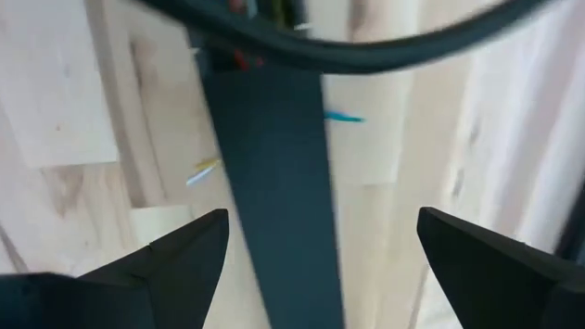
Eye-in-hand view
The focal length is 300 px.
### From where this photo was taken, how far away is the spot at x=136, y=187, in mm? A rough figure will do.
179 mm

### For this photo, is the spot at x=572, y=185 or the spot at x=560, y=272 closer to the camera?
the spot at x=560, y=272

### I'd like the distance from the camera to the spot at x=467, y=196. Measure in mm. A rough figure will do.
229 mm

